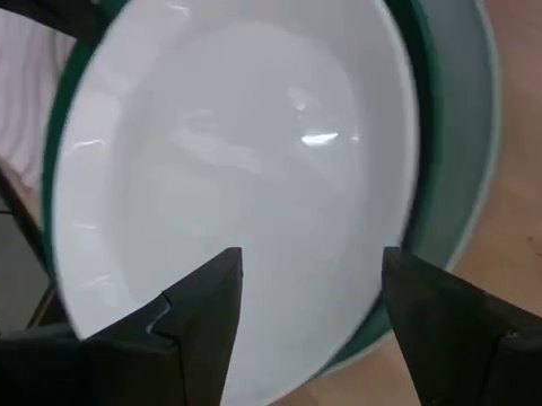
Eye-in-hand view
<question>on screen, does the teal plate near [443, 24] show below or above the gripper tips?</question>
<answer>The teal plate near [443, 24] appears above the gripper tips in the frame.</answer>
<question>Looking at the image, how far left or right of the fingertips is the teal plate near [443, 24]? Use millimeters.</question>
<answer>To be in line with the teal plate near [443, 24], the fingertips should slide 55 millimeters right.</answer>
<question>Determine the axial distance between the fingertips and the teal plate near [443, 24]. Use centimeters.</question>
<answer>For the fingertips to be even with the teal plate near [443, 24], the arm must advance 7.8 centimeters.</answer>
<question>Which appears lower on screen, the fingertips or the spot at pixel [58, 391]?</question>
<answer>The spot at pixel [58, 391] is lower in the image.</answer>
